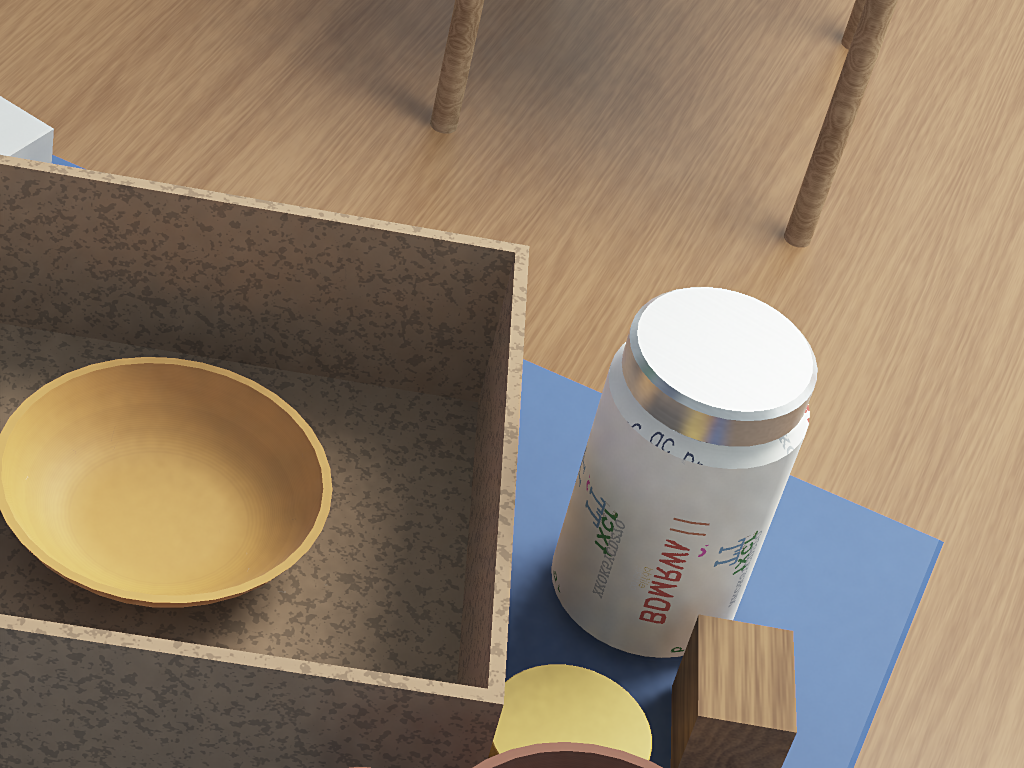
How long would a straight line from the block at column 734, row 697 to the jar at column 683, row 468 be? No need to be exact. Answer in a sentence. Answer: As the crow flies, the block at column 734, row 697 to the jar at column 683, row 468 is 3 in.
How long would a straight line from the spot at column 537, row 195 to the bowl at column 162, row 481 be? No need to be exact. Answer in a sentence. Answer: As the crow flies, the spot at column 537, row 195 to the bowl at column 162, row 481 is 61 in.
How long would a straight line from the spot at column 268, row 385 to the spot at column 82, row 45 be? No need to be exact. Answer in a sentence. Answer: As the crow flies, the spot at column 268, row 385 to the spot at column 82, row 45 is 63 in.
